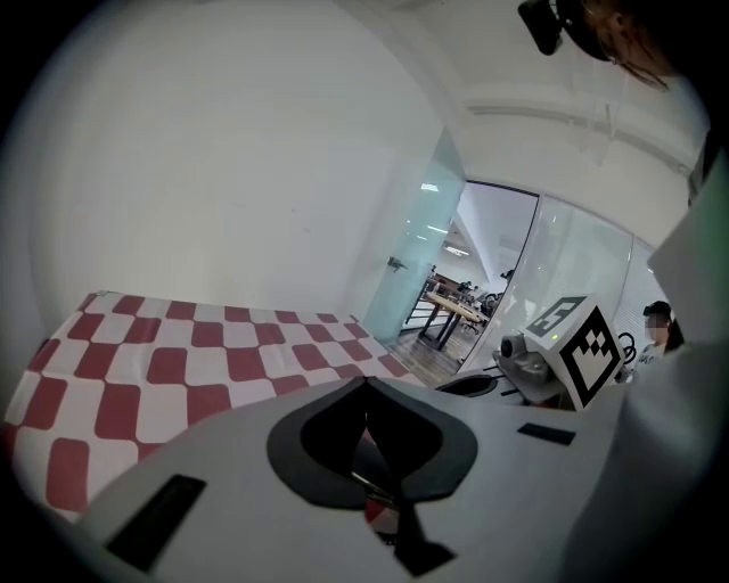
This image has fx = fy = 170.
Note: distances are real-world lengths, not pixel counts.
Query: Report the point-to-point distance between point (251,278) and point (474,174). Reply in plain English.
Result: Around 252.0 centimeters, point to point.
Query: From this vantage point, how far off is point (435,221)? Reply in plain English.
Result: Roughly 166.9 centimeters from the viewpoint.
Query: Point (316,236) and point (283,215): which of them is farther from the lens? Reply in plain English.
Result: Point (316,236) is farther.
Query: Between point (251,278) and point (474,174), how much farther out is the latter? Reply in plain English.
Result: Roughly 77.2 centimeters.
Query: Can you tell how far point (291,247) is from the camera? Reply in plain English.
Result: Point (291,247) sits about 95.7 centimeters away.
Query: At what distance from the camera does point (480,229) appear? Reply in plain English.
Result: Maybe 266.6 centimeters.
